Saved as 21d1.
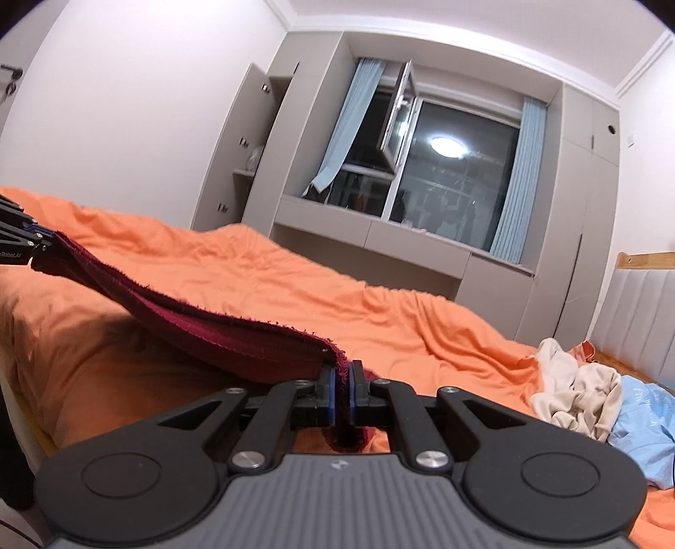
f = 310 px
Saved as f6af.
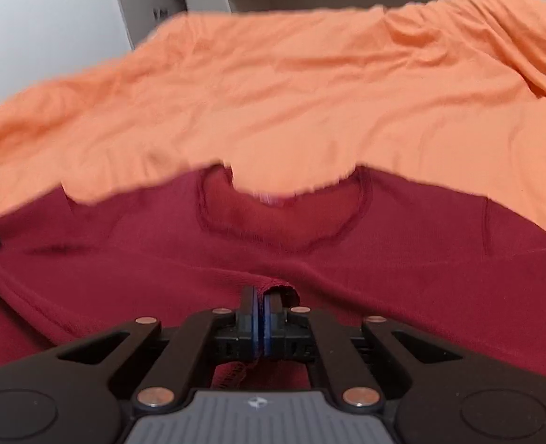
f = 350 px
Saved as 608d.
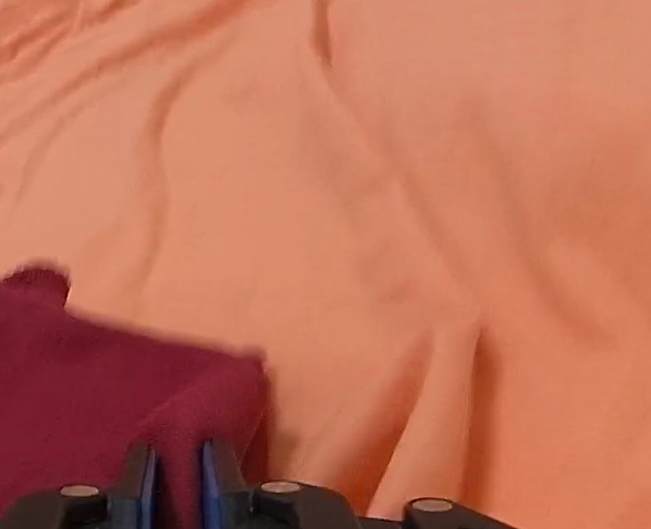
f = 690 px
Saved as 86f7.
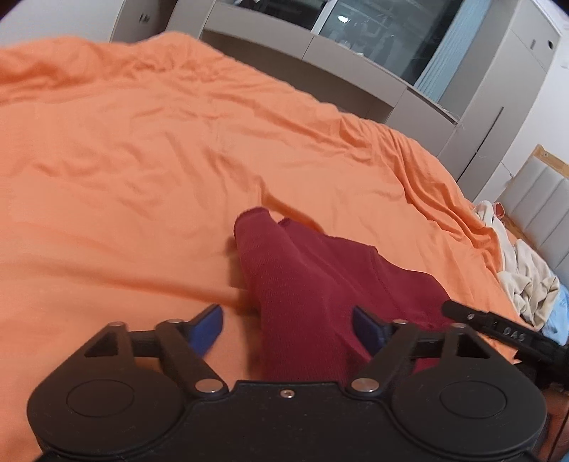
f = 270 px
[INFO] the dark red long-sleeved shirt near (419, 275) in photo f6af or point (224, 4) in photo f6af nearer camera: the dark red long-sleeved shirt near (419, 275) in photo f6af
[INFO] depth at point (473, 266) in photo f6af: 0.19 meters
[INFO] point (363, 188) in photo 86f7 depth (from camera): 0.61 meters
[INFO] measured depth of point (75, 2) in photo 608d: 0.70 meters
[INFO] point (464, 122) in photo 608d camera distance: 0.26 meters
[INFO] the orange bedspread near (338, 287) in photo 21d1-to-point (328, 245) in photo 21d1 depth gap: 1.07 meters
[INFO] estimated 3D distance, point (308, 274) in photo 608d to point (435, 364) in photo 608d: 0.08 meters
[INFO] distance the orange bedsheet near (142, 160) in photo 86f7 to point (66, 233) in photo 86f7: 0.20 meters
